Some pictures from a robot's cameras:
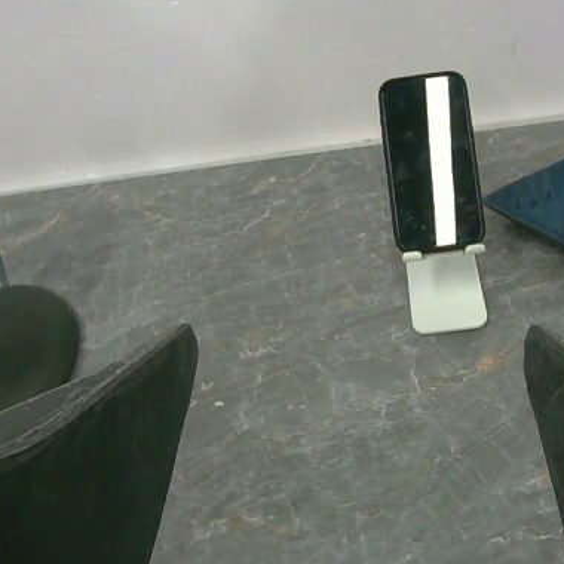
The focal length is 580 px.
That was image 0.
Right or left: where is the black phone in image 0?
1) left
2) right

2) right

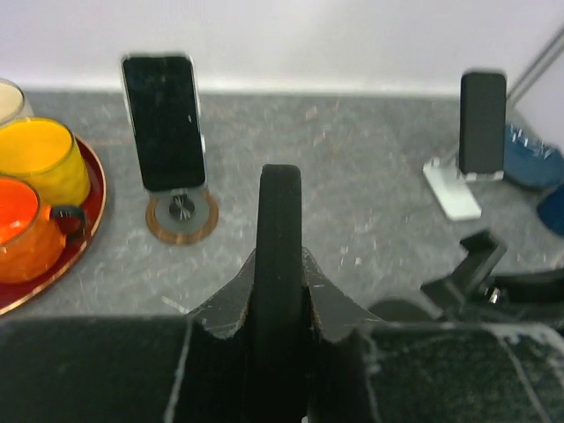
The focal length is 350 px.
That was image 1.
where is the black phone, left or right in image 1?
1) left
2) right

1) left

